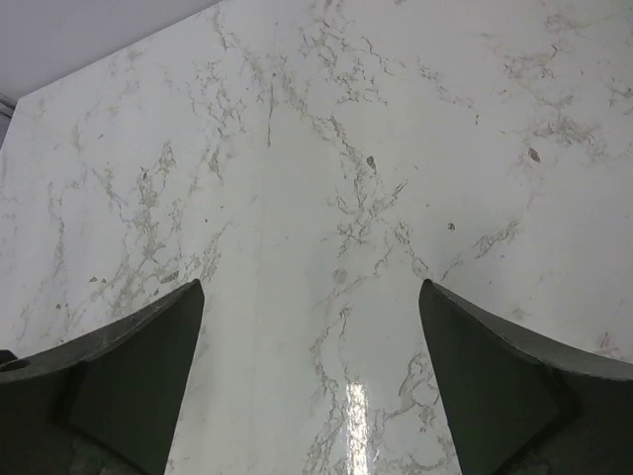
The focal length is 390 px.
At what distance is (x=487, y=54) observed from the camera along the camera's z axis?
33.1 centimetres

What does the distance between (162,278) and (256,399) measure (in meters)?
0.172

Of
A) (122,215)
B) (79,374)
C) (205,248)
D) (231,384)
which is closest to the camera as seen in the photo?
(79,374)

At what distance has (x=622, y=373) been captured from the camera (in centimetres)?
6.7

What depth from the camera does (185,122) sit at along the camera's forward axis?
1.588 ft

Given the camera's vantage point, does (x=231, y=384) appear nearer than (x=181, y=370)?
No

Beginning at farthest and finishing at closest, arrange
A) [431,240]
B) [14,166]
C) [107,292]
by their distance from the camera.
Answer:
[14,166], [107,292], [431,240]

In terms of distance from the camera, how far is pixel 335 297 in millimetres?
318

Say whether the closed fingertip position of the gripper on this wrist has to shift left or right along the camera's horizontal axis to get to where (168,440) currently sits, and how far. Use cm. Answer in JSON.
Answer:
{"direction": "left", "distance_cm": 4.2}

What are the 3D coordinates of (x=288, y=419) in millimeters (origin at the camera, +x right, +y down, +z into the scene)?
(-21, 141, 302)

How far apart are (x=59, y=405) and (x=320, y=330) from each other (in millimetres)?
255

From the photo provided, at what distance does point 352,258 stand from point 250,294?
0.333 ft

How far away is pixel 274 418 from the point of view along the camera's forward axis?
1.005ft

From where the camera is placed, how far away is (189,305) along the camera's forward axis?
13.5 cm

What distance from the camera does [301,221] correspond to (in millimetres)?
358

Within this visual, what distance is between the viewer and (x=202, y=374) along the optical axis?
0.349m

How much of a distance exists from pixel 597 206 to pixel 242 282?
0.286 m

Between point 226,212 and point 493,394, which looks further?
point 226,212

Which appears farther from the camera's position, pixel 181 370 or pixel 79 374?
pixel 181 370

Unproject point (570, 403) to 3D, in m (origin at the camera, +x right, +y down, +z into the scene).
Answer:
(0.042, 0.027, 0.063)

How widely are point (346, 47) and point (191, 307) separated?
1.176 ft

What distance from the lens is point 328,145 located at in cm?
37.2

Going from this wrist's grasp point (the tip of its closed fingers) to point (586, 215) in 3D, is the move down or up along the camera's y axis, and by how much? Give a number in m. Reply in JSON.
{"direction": "up", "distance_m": 0.036}

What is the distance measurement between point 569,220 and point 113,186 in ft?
1.658

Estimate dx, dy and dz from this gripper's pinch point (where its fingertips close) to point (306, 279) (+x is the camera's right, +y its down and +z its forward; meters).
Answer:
(-0.005, 0.015, 0.186)

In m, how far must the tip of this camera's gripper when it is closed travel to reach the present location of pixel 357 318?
0.164

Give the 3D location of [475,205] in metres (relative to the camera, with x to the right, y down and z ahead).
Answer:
(0.122, -0.025, 0.293)
